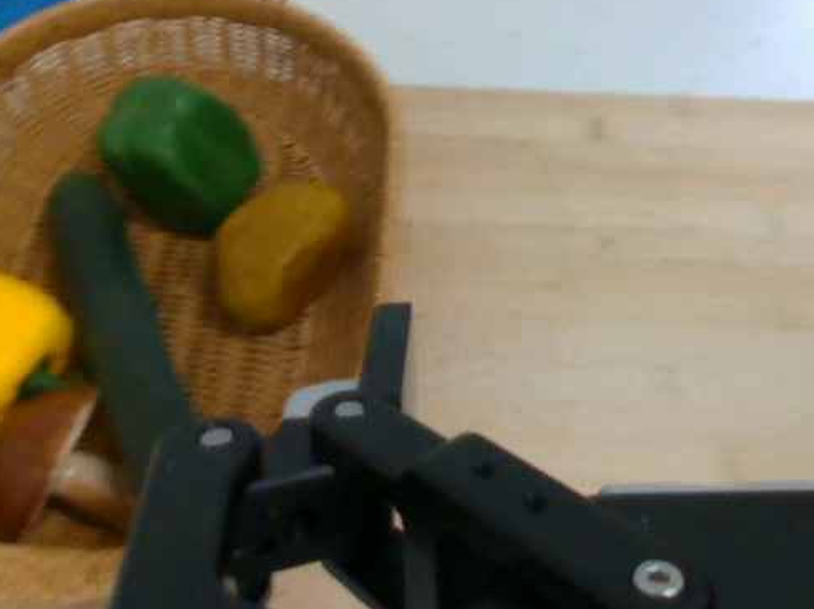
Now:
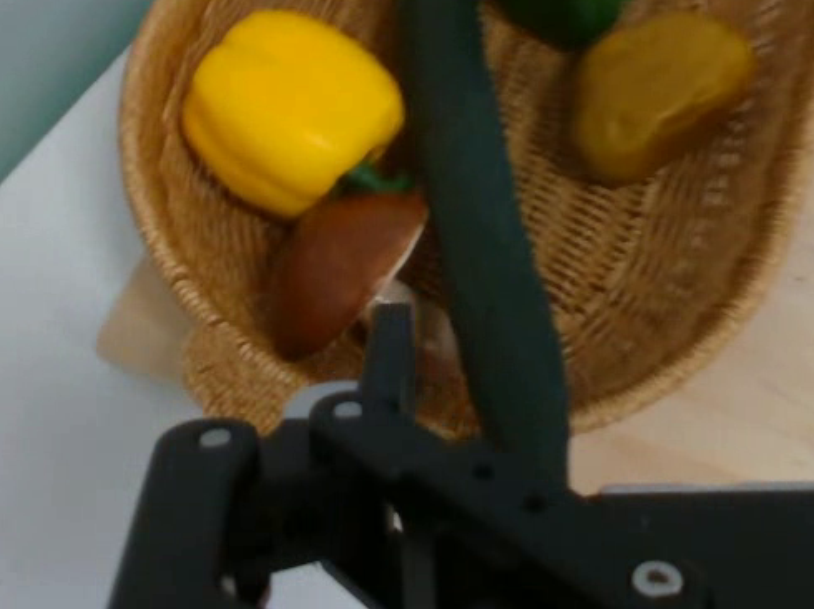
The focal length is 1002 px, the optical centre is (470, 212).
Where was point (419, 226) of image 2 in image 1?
[88, 402]
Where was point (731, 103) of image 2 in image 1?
[344, 241]
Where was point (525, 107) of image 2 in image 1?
[189, 292]
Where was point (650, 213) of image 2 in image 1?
[308, 344]
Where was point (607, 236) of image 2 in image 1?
[275, 373]
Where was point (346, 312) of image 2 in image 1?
[36, 489]
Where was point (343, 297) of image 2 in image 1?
[31, 478]
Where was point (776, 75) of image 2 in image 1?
[370, 210]
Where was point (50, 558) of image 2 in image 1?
out of view
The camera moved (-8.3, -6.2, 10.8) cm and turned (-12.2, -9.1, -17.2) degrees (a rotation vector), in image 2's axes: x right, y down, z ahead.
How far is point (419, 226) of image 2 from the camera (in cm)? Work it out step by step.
Same point in image 1: (88, 402)
Lens distortion: small
With the camera's turn undone = (88, 402) rotated by (12.2, 9.1, 17.2) degrees = (256, 94)
Disparity in x = 256 - 419 = -163 px
Pixels from centre = 256 - 470 = -214 px
Depth = (focal length * move right - pixels from centre * move ahead) / disparity = (1002 * (-8.3) - (-214) * 10.8) / (-163) = (-8316.6 - (-2311.2)) / (-163) = -6005.4 / (-163) = 36.8 cm
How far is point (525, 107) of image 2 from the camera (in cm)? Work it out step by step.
Same point in image 1: (189, 292)
Lens distortion: small
With the camera's turn undone = (189, 292) rotated by (12.2, 9.1, 17.2) degrees = (371, 19)
Disparity in x = 371 - 525 = -154 px
Pixels from centre = 371 - 470 = -99 px
Depth = (focal length * move right - pixels from centre * move ahead) / disparity = (1002 * (-8.3) - (-99) * 10.8) / (-154) = (-8316.6 - (-1069.2)) / (-154) = -7247.4 / (-154) = 47.1 cm
